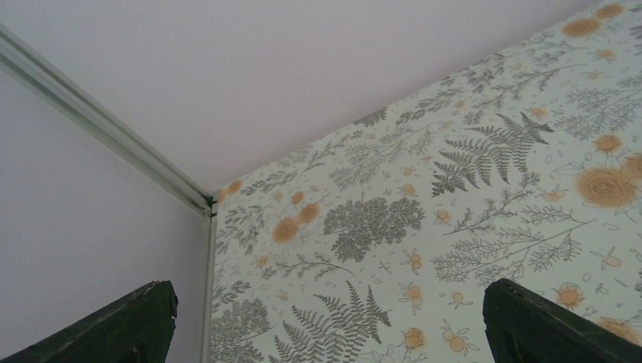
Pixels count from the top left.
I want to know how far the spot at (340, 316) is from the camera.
The camera is 0.354 meters from the spot at (340, 316).
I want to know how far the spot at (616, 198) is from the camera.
The camera is 0.306 meters from the spot at (616, 198).
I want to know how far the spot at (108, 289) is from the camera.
The camera is 0.372 meters from the spot at (108, 289).
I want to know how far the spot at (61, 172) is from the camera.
The camera is 0.380 meters from the spot at (61, 172).
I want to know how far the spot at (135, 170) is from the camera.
The camera is 0.489 meters from the spot at (135, 170).
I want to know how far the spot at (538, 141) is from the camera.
The camera is 0.373 meters from the spot at (538, 141).
